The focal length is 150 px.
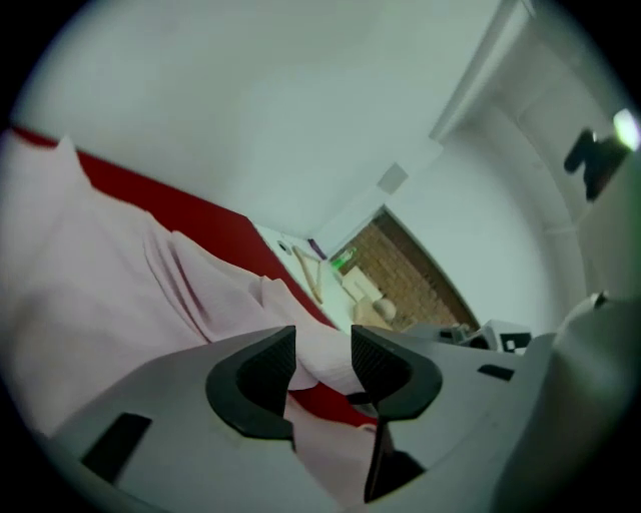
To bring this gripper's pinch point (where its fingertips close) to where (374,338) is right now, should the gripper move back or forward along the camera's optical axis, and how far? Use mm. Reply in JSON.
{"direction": "back", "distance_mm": 35}

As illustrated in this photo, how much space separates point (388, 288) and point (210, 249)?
135.1 cm

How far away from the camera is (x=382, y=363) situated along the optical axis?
0.211 feet

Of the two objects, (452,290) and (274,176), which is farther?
(452,290)

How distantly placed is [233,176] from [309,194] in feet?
1.114

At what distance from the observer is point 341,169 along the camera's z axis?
57.9 centimetres

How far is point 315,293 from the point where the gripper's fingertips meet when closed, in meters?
0.302

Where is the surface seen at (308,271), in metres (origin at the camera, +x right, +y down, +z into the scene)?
(-0.050, 0.056, 0.497)

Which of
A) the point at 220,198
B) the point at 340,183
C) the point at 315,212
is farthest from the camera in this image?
the point at 315,212

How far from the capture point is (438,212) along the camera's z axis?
3.535 ft

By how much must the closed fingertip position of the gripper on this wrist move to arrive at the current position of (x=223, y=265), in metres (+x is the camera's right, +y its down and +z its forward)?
(-0.146, -0.038, 0.077)

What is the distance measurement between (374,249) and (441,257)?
580 millimetres

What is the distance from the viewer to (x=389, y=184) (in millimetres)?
1062

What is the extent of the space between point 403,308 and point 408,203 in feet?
3.006

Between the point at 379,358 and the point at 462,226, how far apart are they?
61.01 inches

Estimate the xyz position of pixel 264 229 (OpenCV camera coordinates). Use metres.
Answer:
(-0.187, -0.076, 0.457)

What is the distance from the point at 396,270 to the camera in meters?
1.275

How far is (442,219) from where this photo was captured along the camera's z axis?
1073 millimetres

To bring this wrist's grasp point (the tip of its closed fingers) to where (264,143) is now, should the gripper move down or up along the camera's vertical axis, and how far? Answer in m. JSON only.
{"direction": "up", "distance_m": 0.284}

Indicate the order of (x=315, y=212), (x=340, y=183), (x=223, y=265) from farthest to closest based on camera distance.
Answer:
(x=315, y=212) → (x=340, y=183) → (x=223, y=265)

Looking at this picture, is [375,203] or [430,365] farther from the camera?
[375,203]

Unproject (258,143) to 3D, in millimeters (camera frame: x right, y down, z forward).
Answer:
(-132, -224, 255)

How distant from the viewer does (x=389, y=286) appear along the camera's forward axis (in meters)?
1.281

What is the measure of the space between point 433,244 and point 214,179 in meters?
1.403

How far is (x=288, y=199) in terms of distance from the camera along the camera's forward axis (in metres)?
0.501

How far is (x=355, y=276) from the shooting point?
2.549ft

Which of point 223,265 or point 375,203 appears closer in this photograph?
point 223,265
